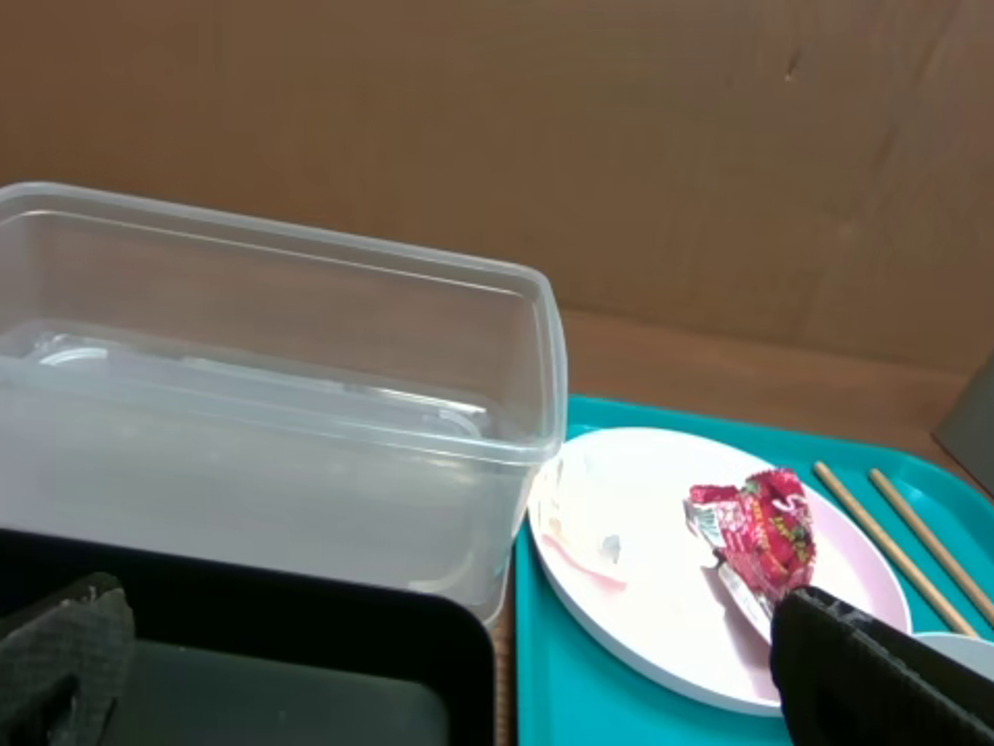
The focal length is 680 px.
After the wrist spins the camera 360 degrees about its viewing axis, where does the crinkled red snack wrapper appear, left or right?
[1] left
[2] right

[2] right

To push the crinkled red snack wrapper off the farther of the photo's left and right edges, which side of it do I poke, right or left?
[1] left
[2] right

[2] right

